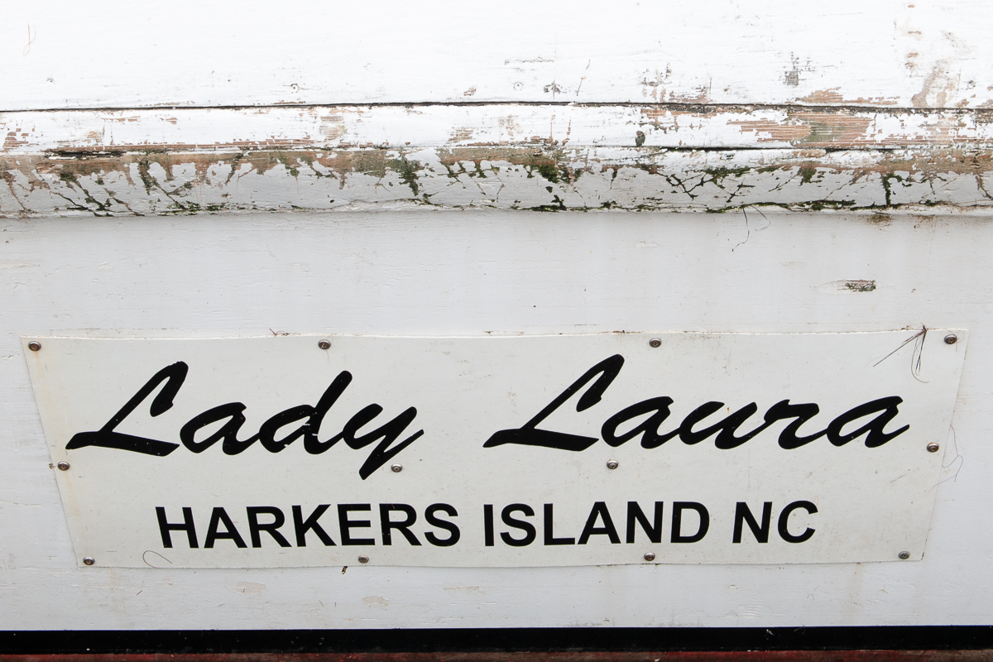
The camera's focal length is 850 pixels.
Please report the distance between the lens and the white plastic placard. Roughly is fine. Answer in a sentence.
The z-distance from the camera to the white plastic placard is 86cm.

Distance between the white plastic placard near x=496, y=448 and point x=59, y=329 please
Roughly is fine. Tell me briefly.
Straight-line distance, the white plastic placard near x=496, y=448 to point x=59, y=329: 44cm.

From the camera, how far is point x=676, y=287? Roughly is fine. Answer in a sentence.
The distance from the camera to point x=676, y=287 is 80cm.

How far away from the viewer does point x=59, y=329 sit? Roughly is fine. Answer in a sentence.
Point x=59, y=329 has a depth from the camera of 82cm.

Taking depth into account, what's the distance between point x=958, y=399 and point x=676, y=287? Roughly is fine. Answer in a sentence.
Going straight from point x=958, y=399 to point x=676, y=287 covers 32cm.

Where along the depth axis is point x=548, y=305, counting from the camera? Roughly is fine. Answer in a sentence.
The distance from the camera to point x=548, y=305 comes out to 81cm.

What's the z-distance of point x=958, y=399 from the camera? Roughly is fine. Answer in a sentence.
Along the camera's viewing axis, point x=958, y=399 is 85cm out.

